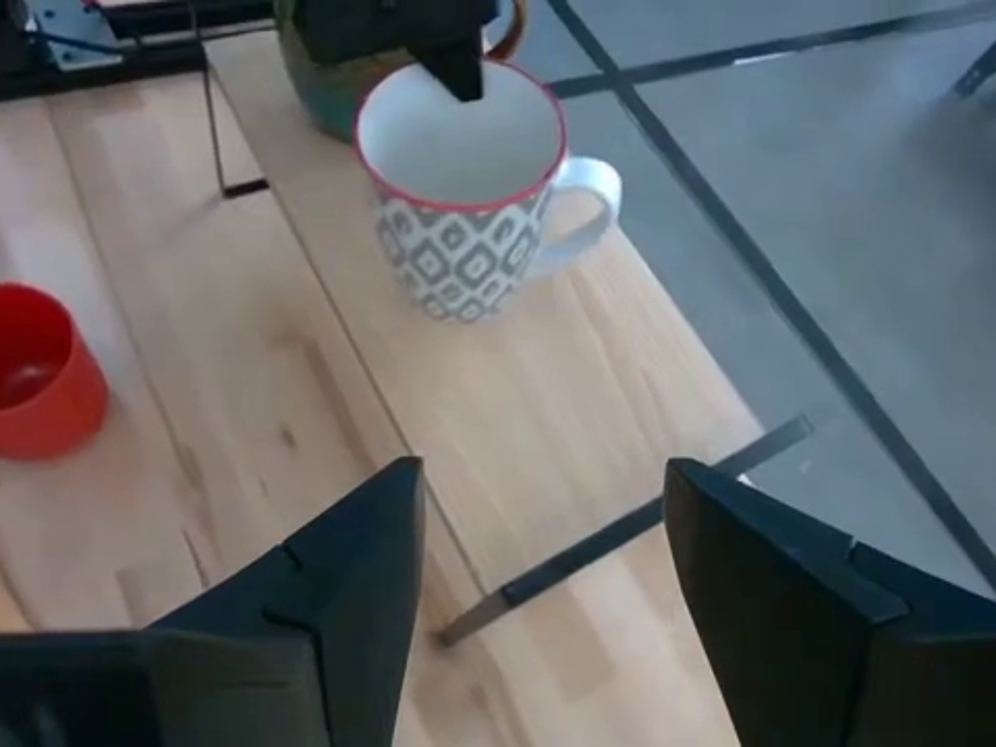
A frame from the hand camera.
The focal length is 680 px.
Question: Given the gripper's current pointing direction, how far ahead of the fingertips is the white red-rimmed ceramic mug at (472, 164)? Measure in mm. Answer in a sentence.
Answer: The along-axis distance from the fingertips to the white red-rimmed ceramic mug at (472, 164) works out to 219 mm.

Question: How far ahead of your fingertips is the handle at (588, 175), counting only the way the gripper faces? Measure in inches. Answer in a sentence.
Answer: Measured along the approach axis, the fingertips are short of the handle at (588, 175) by 8 in.

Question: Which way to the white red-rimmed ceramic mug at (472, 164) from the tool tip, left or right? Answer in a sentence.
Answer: To grasp the white red-rimmed ceramic mug at (472, 164), the jaws have to slide left.

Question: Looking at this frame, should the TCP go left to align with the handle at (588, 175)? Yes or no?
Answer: no

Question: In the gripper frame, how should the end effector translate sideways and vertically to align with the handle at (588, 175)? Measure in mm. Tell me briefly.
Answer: Move 25 mm right and 35 mm up.

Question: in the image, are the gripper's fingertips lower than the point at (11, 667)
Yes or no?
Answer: No.

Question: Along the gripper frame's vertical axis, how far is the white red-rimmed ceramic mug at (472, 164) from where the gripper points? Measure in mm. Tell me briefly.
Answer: Go 38 mm up.

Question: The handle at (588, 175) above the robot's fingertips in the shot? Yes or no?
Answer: Yes.

